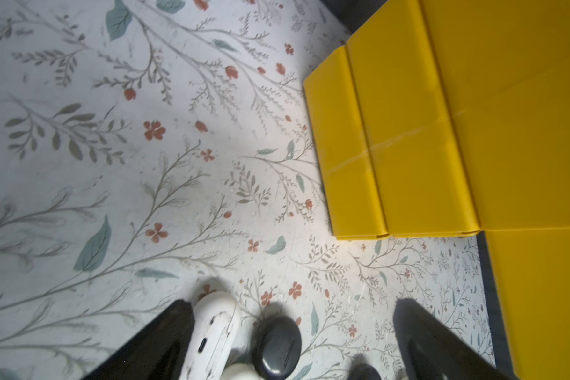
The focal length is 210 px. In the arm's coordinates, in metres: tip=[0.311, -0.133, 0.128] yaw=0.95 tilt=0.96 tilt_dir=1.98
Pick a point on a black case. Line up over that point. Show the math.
Black case: at (277, 345)
Spot straight below the gripper: (211, 286)
Gap right in the picture ≈ 0.057 m
Gap up in the picture ≈ -0.047 m
Picture right, in the arm's axes = (cos(yaw), sin(yaw)) = (cos(0.95), sin(0.95)) = (0.582, 0.813)
Picture up, in the arm's axes = (-sin(yaw), cos(yaw)) = (-0.813, 0.582)
Move = gap right × picture right + gap up × picture up = 0.057 × (0.582, 0.813) + (-0.047) × (-0.813, 0.582) = (0.071, 0.019) m
New position = tip + move = (0.311, -0.133) + (0.071, 0.019) = (0.382, -0.114) m
Distance to move = √(0.071² + 0.019²) = 0.073 m
Already lined up (within 0.02 m)? 0.073 ≥ 0.02, so no
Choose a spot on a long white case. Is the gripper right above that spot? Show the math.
Long white case: at (214, 332)
Spot straight below the gripper: (211, 286)
Gap right in the picture ≈ -0.002 m
Gap up in the picture ≈ -0.027 m
Picture right, in the arm's axes = (cos(yaw), sin(yaw)) = (cos(0.95), sin(0.95)) = (0.582, 0.813)
Picture up, in the arm's axes = (-sin(yaw), cos(yaw)) = (-0.813, 0.582)
Move = gap right × picture right + gap up × picture up = -0.002 × (0.582, 0.813) + (-0.027) × (-0.813, 0.582) = (0.021, -0.017) m
New position = tip + move = (0.311, -0.133) + (0.021, -0.017) = (0.332, -0.150) m
Distance to move = √(0.021² + (-0.017)²) = 0.027 m
Lined up (within 0.02 m)? 0.027 ≥ 0.02, so no
